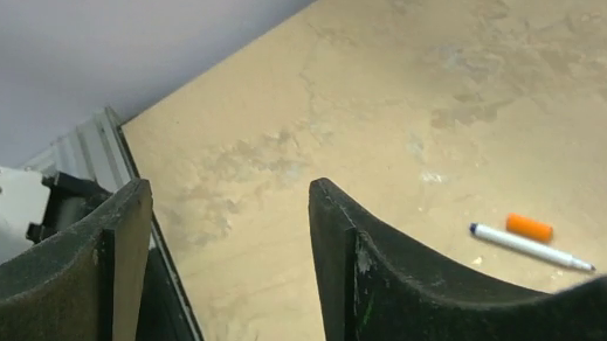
What forward advance puts the fingertips level with the small orange cap at (x=519, y=224) (inches)? Round it. Just the number.
4
